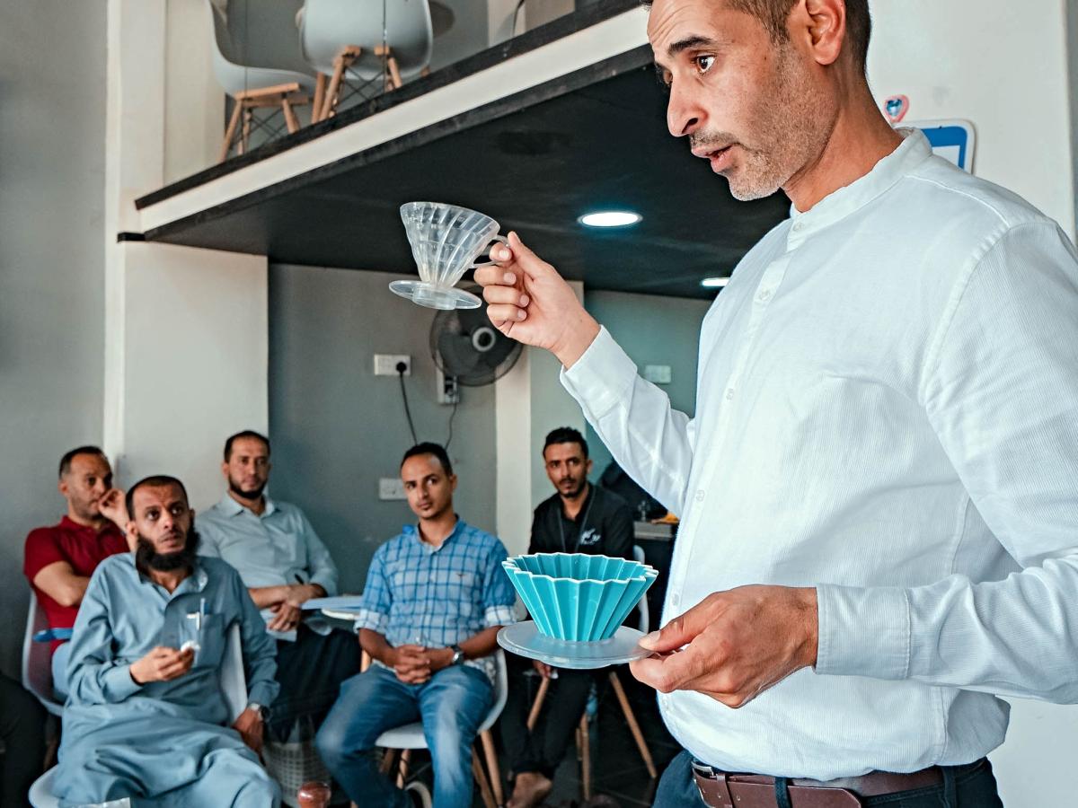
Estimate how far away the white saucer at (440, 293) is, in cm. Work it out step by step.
Endpoints: (388, 287), (481, 305)
Real span: about 13.8 cm
Apparent span = sqrt((481 - 388)^2 + (305 - 287)^2) = 95 px
Focal length: about 1000 px
Depth = focal length * real span / apparent span = 1000 * 13.8 / 95 = 145.3 cm
